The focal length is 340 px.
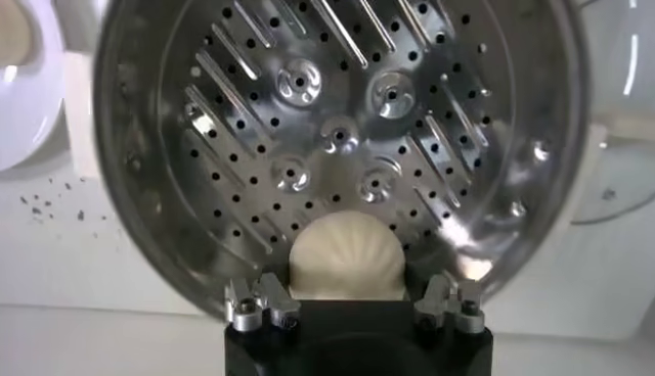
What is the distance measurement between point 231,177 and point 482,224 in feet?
0.709

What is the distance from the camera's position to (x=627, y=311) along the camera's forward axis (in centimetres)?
54.4

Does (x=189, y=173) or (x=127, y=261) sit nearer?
(x=189, y=173)

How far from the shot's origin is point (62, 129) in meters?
0.390

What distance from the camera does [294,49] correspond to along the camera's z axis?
0.248 m

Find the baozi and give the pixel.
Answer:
[346, 255]

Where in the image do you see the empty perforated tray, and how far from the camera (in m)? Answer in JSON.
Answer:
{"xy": [339, 133], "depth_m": 0.272}

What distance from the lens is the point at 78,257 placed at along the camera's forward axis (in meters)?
0.467

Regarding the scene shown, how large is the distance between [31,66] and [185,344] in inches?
15.03

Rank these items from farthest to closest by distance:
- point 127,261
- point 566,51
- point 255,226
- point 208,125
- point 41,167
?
point 127,261 > point 41,167 > point 255,226 > point 208,125 > point 566,51

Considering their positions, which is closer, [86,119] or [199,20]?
[86,119]

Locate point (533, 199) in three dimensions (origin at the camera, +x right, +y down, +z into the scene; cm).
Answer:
(14.4, 0.7, 23.7)

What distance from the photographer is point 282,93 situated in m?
0.260

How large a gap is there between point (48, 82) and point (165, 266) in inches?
11.81

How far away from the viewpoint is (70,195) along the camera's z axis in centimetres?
43.4

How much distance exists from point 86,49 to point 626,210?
72.8 centimetres

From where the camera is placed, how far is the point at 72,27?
0.365m

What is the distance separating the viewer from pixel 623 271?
1.685 ft

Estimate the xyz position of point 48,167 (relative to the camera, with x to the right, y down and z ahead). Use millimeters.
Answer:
(-355, -28, 417)
